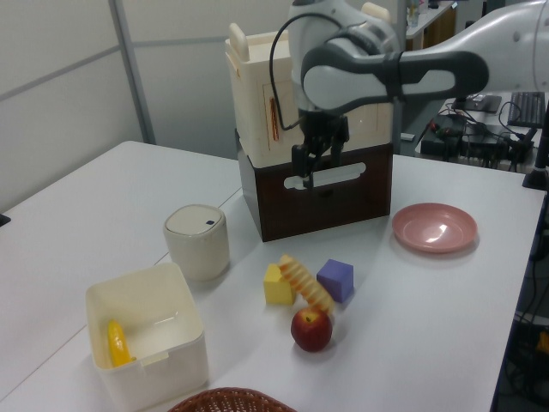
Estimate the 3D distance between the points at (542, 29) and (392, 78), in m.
0.179
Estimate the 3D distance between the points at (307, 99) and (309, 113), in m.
0.047
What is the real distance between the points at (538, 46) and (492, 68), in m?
0.054
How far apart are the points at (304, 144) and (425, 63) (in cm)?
32.4
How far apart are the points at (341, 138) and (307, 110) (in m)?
0.131
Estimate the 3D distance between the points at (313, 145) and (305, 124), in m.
0.042
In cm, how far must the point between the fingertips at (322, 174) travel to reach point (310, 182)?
5.2
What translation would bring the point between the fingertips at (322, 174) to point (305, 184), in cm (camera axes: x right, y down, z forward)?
-3.6, 2.0, -3.7
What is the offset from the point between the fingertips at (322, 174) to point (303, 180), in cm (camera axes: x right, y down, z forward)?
-4.1, 1.4, -4.1
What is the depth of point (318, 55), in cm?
73.2
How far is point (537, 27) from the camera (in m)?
0.609
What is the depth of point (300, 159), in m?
0.941
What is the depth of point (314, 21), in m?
0.795
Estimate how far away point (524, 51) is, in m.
0.621
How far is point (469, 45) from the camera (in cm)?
64.1
